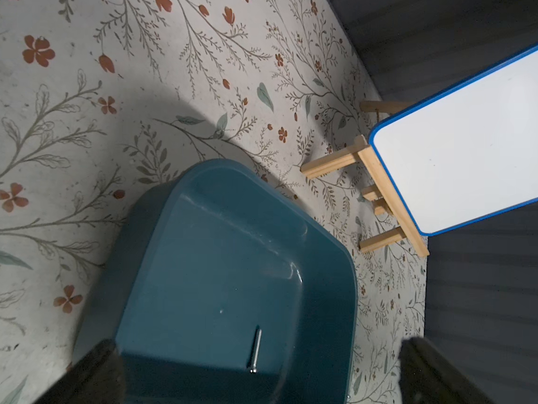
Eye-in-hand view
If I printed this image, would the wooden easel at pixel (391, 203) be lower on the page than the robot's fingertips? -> No
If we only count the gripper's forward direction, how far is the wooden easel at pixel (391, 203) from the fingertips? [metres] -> Roughly 0.252 m
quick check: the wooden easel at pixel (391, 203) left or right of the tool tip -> Right
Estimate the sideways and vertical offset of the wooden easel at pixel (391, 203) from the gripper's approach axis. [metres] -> Right 0.156 m; down 0.106 m
